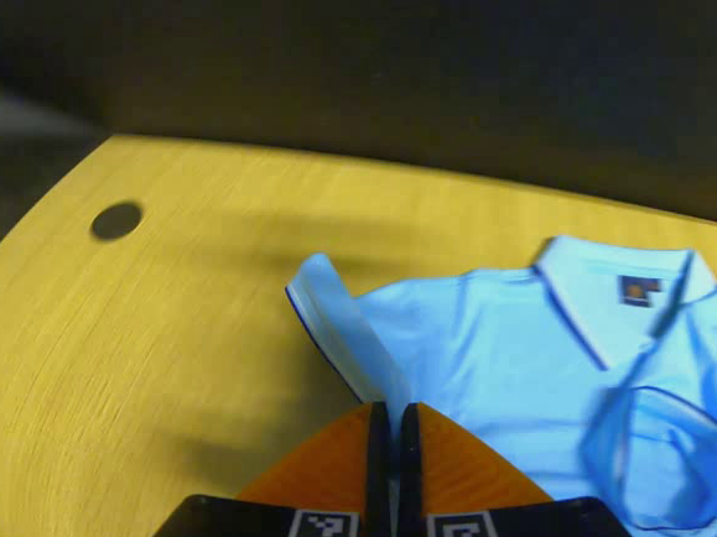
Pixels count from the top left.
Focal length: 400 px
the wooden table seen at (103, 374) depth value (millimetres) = 230
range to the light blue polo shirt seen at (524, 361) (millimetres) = 227
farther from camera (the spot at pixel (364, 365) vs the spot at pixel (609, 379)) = spot at pixel (609, 379)
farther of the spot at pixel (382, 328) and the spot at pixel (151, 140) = spot at pixel (151, 140)
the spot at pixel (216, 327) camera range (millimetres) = 258
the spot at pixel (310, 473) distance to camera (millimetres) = 96
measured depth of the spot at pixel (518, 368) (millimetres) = 225
